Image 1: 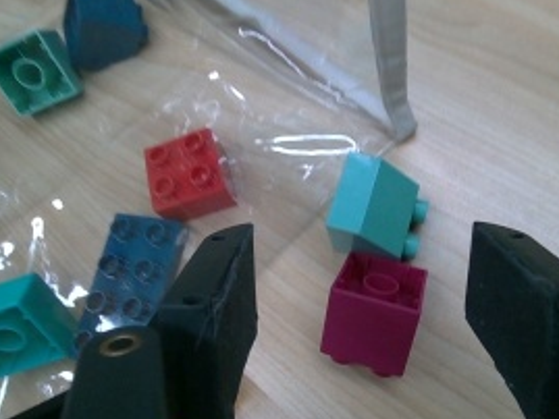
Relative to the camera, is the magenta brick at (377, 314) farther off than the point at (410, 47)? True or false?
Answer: false
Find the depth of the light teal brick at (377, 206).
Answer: Estimated at 16.3 cm.
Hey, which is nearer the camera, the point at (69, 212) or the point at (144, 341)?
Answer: The point at (144, 341), it seems.
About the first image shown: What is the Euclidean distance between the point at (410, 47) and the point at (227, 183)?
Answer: Approximately 11.3 cm.
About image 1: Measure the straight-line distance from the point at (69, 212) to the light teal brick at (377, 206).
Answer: roughly 14.7 cm
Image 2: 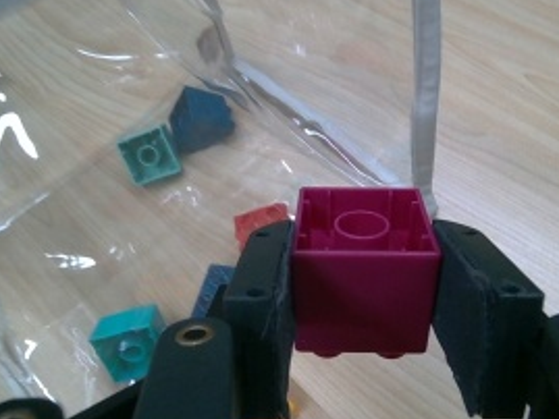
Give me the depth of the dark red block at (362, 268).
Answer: Around 8.4 cm.
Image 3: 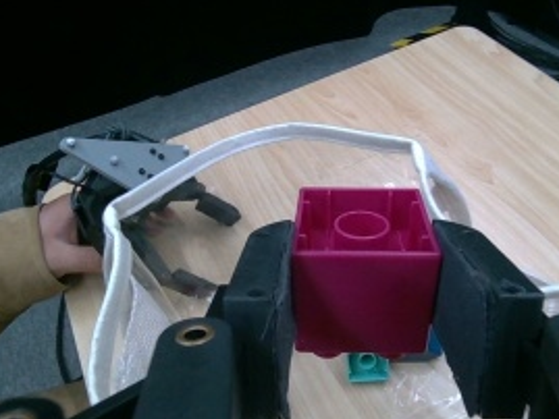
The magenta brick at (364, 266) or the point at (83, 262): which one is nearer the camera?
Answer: The magenta brick at (364, 266) is in front.
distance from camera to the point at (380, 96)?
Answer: That's 54.9 cm.
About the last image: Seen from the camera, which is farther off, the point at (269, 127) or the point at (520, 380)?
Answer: The point at (269, 127) sits farther back.
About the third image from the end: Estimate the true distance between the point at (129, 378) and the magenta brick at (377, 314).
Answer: My estimate is 10.0 cm.
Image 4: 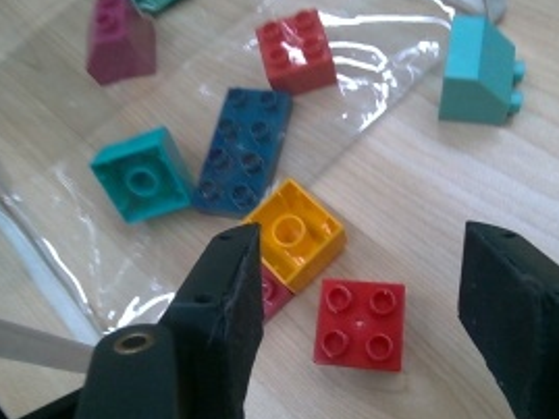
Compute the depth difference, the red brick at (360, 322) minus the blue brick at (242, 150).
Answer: About -4.8 cm.
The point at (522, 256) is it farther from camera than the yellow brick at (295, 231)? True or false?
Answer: false
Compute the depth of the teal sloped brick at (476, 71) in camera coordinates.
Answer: About 17.3 cm.
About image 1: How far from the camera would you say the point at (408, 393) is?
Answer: Somewhere near 16.3 cm.
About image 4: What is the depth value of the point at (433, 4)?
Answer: It's about 22.5 cm away.
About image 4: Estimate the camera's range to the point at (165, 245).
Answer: Somewhere near 21.3 cm.
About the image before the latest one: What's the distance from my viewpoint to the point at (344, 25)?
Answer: Close to 156.9 cm.
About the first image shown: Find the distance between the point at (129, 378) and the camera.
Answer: 6.2 cm, roughly.
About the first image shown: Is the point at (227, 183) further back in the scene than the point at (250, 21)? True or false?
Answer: false
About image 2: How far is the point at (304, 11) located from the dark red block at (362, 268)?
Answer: They're about 33.8 cm apart.
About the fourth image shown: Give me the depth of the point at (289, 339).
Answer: Close to 18.3 cm.
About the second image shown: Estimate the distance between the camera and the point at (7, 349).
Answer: That's 27.9 cm.
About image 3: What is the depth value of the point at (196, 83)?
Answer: The camera is 157.1 cm from the point at (196, 83).
